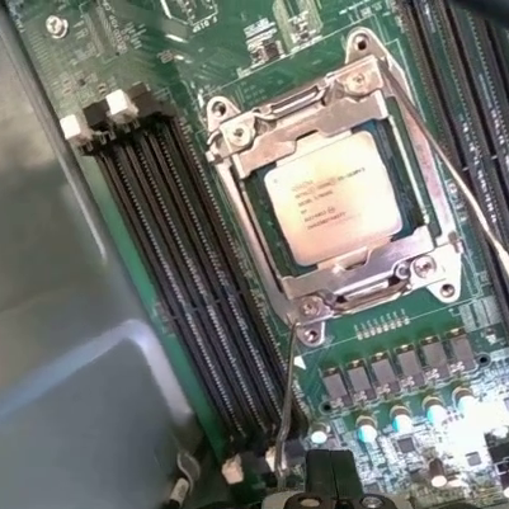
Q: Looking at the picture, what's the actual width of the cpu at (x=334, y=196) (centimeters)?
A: 4.3 cm
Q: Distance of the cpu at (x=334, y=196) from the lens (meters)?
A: 0.181 m
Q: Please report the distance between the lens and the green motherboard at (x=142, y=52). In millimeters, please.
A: 186 mm
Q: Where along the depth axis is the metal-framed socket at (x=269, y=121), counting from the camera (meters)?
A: 0.181 m
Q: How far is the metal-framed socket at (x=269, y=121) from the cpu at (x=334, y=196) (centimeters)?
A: 3.6 cm
